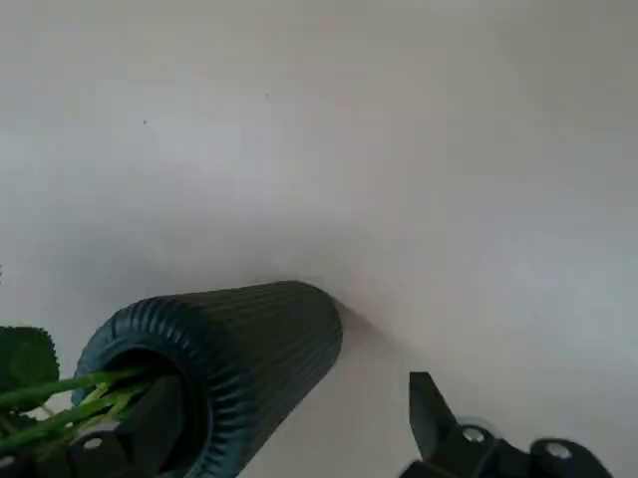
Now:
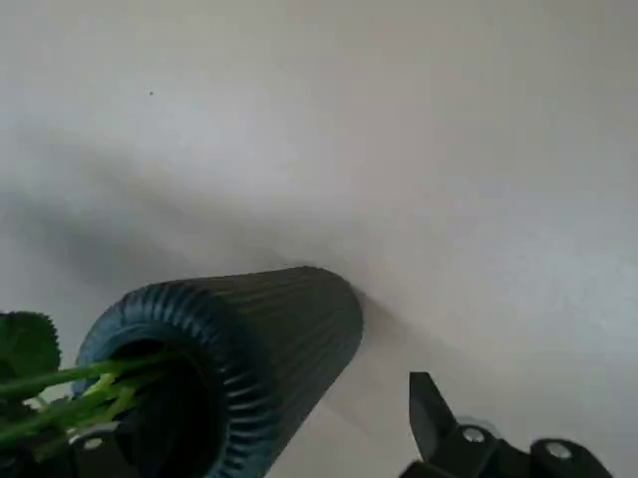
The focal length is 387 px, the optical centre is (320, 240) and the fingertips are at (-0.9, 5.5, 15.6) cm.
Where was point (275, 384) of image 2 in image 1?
[255, 391]
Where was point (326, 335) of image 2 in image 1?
[305, 347]
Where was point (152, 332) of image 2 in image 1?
[137, 344]
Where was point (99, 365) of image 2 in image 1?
[95, 376]
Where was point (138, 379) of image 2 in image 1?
[131, 388]
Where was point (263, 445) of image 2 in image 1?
[241, 445]
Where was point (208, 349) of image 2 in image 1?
[194, 358]
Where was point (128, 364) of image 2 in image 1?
[121, 374]
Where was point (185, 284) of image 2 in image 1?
[168, 299]
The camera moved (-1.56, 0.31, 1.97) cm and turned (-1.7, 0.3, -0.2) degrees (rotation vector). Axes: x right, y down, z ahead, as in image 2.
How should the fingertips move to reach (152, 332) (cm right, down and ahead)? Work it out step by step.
Match in image 1: (137, 344)
Lens distortion: small
With the camera's turn undone = (137, 344) rotated by (1.7, -0.3, 0.2) degrees = (136, 331)
Disparity in x = 136 − 152 = -16 px
Pixels from centre = 136 − 320 = -184 px
Depth = (focal length × move right − pixels from centre × move ahead) ÷ disparity = (387 × (-1.56) − (-184) × 1.97) ÷ (-16) = (-603.72 − (-362.48)) ÷ (-16) = -241.24 ÷ (-16) = 15.1 cm
Right of the camera = (x − centre x) × depth ÷ focal length = (152 − 320) × 15.1 ÷ 387 = -6.6 cm
Down from the camera = (y − centre y) × depth ÷ focal length = (332 − 240) × 15.1 ÷ 387 = 3.6 cm
Offset = (right, down, depth) − fingertips = (-6.6, 3.6, 15.1) − (-0.9, 5.5, 15.6) = (-5.7, -1.9, -0.5) cm
Is that point where the fingertips would close? no
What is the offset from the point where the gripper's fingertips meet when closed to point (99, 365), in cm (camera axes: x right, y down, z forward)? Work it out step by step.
Match in image 1: (95, 376)
Lens distortion: small
With the camera's turn undone = (95, 376) rotated by (1.7, -0.3, 0.2) degrees = (94, 363)
Disparity in x = 94 − 99 = -5 px, too small to triangulate
Estimated depth ≈ 14.7 cm
Right of the camera = (x − centre x) × depth ÷ focal length = (99 − 320) × 14.7 ÷ 387 = -8.4 cm
Down from the camera = (y − centre y) × depth ÷ focal length = (365 − 240) × 14.7 ÷ 387 = 4.7 cm
Offset = (right, down, depth) − fingertips = (-8.4, 4.7, 14.7) − (-0.9, 5.5, 15.6) = (-7.5, -0.8, -0.9) cm
Is that point where the fingertips would close? no
